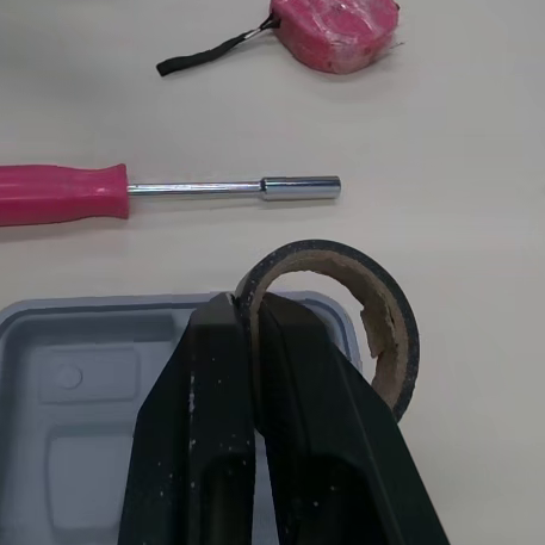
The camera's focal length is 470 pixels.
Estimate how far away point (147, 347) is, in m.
0.160
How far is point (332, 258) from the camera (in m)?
0.090
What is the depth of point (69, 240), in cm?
18.4
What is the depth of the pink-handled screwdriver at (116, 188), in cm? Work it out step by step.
True size ≈ 2.0 cm
Endpoints: (116, 165), (118, 217)
Apparent size = √((118 − 116)² + (217 − 165)²) = 52 px
Distance from the camera = focal length × true size / apparent size = 470 × 2.0 / 52 = 18.1 cm
